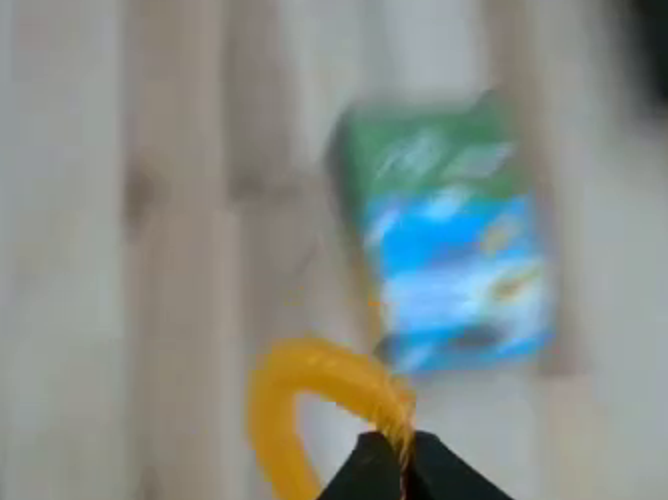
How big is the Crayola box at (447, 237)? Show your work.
Physical span ≈ 11.5 cm
Edges: (417, 107), (477, 364)
Span in pixels = √((477 − 417)² + (364 − 107)²) = 264 px
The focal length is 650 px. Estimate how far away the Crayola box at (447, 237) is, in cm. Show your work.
Depth = focal length × physical span / span in pixels = 650 × 11.5 / 264 = 28.3 cm
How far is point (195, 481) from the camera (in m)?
0.25
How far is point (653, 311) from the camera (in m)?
0.32
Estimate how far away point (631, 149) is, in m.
0.34
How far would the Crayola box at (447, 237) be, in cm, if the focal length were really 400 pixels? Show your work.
Depth = focal length × physical span / span in pixels = 400 × 11.5 / 264 = 17.4 cm
